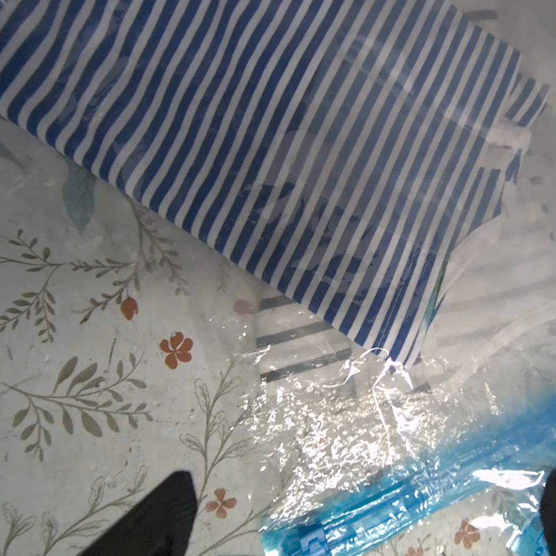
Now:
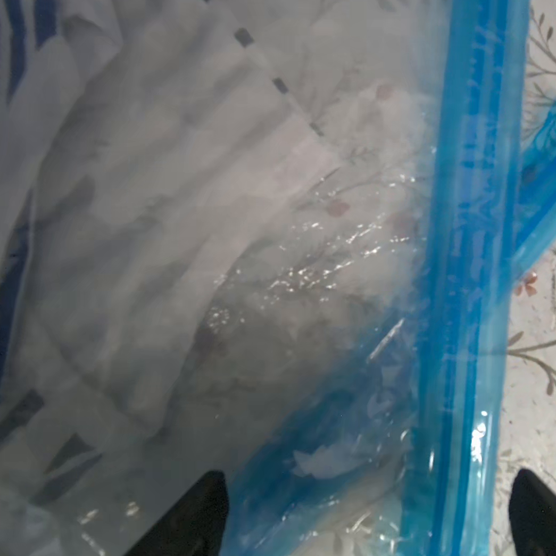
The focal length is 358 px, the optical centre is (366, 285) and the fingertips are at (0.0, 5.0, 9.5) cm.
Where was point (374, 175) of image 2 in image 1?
out of view
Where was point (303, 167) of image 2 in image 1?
out of view
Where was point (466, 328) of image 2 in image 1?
out of view
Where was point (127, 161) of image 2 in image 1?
[486, 265]
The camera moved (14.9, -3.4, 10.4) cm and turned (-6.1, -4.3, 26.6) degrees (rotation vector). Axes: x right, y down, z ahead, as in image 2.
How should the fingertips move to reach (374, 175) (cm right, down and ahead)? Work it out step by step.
In image 1: out of view, so can't triangulate
Depth ≈ 12.8 cm
Right of the camera ≈ 0.3 cm
Down from the camera ≈ -3.7 cm
Offset = (right, down, depth) − fingertips = (0.3, -3.7, 12.8) − (0.0, 5.0, 9.5) = (0.3, -8.7, 3.3) cm
Would closing now pinch that exact spot? no
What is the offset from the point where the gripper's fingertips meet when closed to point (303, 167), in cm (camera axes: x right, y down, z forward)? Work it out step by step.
In image 1: out of view, so can't triangulate
Depth ≈ 12.5 cm
Right of the camera ≈ -2.2 cm
Down from the camera ≈ -3.9 cm
Offset = (right, down, depth) − fingertips = (-2.2, -3.9, 12.5) − (0.0, 5.0, 9.5) = (-2.2, -8.9, 3.0) cm
Would closing now pinch that exact spot? no
